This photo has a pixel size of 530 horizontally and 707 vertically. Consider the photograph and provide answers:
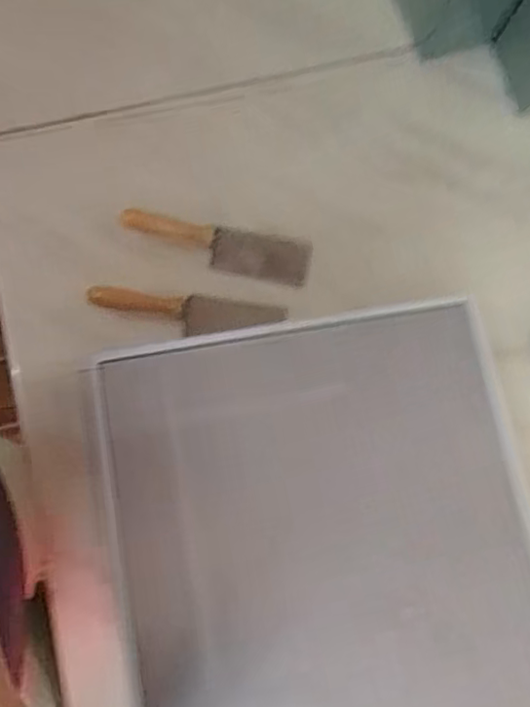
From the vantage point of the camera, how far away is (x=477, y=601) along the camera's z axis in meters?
0.467

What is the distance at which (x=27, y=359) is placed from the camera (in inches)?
23.63

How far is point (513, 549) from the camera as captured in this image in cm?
46.7

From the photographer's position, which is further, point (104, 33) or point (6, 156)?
point (104, 33)

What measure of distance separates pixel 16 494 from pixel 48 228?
0.280 meters

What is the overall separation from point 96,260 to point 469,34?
0.482 m

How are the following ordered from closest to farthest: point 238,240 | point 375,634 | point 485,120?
point 375,634
point 238,240
point 485,120

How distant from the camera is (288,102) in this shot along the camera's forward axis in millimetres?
684

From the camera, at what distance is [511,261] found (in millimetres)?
644

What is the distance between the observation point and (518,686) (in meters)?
0.466

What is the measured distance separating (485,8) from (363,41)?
132 millimetres

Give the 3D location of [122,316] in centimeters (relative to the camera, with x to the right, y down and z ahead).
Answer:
(-14.0, -3.6, 59.6)

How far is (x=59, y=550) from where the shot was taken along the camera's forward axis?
0.579 meters

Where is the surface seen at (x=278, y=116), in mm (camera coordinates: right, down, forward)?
(14, -269, 682)

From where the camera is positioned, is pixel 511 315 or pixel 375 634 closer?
pixel 375 634

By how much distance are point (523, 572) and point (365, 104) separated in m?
0.499

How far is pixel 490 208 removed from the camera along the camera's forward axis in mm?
652

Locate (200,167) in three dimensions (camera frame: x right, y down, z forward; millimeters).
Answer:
(-73, -207, 672)

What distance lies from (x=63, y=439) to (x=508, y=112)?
0.586 metres

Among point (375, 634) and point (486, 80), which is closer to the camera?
point (375, 634)

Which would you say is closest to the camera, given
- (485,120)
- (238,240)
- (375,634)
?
(375,634)

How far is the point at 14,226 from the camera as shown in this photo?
667 millimetres

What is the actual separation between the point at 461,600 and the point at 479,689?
0.061 metres
